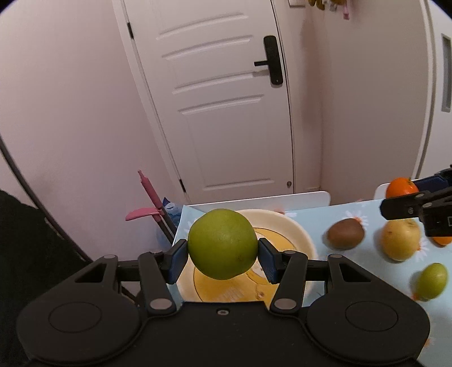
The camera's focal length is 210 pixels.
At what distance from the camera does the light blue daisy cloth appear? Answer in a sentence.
I'd say 347 millimeters.
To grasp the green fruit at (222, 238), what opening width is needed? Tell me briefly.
About 47 millimeters, judging by the image.
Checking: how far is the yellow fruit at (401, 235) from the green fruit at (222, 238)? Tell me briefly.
Estimated: 273 millimeters.
